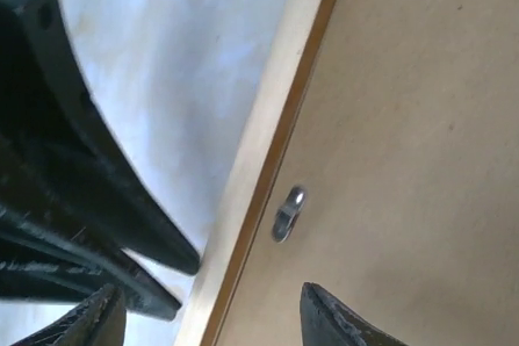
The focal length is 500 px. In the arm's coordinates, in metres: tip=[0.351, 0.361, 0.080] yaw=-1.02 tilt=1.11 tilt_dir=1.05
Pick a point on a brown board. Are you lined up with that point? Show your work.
Brown board: at (501, 158)
Spot straight below the gripper: (315, 283)
Error right in the image ≈ 0.064 m
Error up in the image ≈ 0.041 m
Image right, in the arm's axes = (cos(yaw), sin(yaw)) = (cos(-1.02), sin(-1.02)) = (0.523, -0.852)
Image up, in the arm's axes = (-sin(yaw), cos(yaw)) = (0.852, 0.523)
Move = error right * image right + error up * image up = 0.064 * (0.523, -0.852) + 0.041 * (0.852, 0.523) = (0.068, -0.033) m
Target = tip + move = (0.351, 0.361) + (0.068, -0.033) = (0.419, 0.328) m
Distance to move = sqrt(0.068^2 + (-0.033)^2) = 0.076 m
Lined up (within 0.02 m)? 0.076 >= 0.02, so no
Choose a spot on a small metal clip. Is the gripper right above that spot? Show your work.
Small metal clip: at (288, 210)
Spot straight below the gripper: (315, 283)
Error right in the image ≈ -0.009 m
Error up in the image ≈ 0.028 m
Image right, in the arm's axes = (cos(yaw), sin(yaw)) = (cos(-1.02), sin(-1.02)) = (0.523, -0.852)
Image up, in the arm's axes = (-sin(yaw), cos(yaw)) = (0.852, 0.523)
Move = error right * image right + error up * image up = -0.009 * (0.523, -0.852) + 0.028 * (0.852, 0.523) = (0.019, 0.022) m
Target = tip + move = (0.351, 0.361) + (0.019, 0.022) = (0.370, 0.383) m
Distance to move = sqrt(0.019^2 + 0.022^2) = 0.029 m
Lined up (within 0.02 m)? 0.029 >= 0.02, so no
